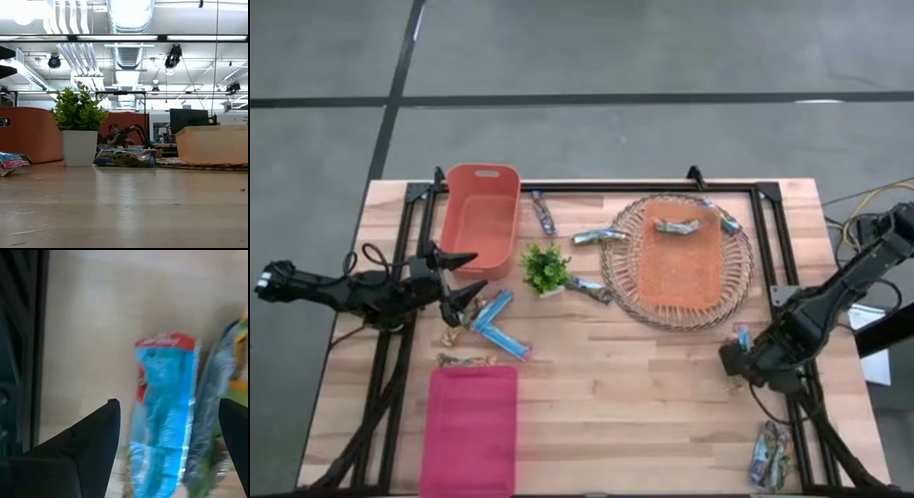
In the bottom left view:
With depth held fixed, what translation aligns the gripper with the silver-green bar at (227, 388)?
29 mm right and 5 mm up in the tool frame.

If we only count the gripper's forward direction, how far is the silver-green bar at (227, 388) from the fingertips?
Roughly 15 mm ahead of the tips.

Please find the distance between the bright blue bar at (162, 408) and the gripper's fingertips.
approx 9 mm

